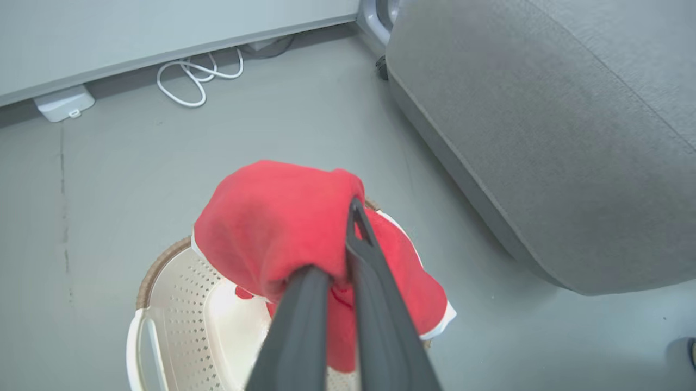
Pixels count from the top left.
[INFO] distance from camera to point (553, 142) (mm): 308
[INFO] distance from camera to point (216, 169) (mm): 512
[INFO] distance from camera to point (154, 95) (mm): 572
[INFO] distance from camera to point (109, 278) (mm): 399
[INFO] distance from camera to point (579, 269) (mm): 329
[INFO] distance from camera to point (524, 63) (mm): 314
